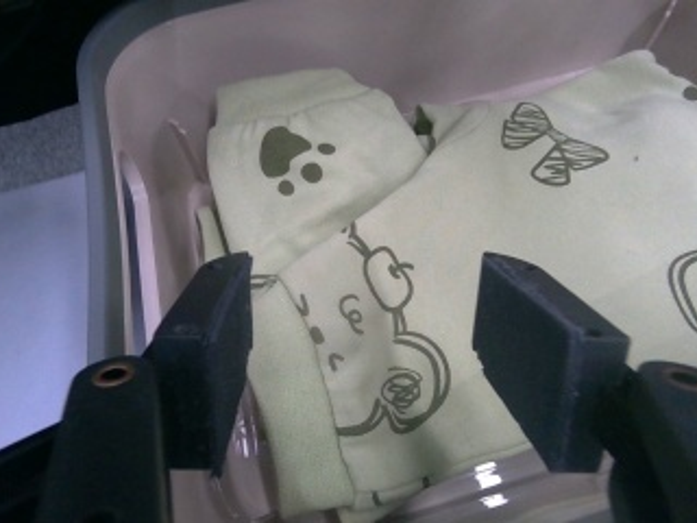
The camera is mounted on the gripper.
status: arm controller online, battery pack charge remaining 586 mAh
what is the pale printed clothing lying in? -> it's lying in a plastic bin.
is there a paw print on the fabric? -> yes, there's a dark paw print on it.
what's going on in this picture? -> two dark gripper fingers are held over a pale green piece of clothing with cartoon drawings, lying in a plastic bin.
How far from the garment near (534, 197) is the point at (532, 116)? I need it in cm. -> 4.1 centimetres
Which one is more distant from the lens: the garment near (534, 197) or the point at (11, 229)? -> The point at (11, 229)
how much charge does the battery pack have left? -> 586 mAh
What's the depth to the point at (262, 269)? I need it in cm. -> 16.1 centimetres
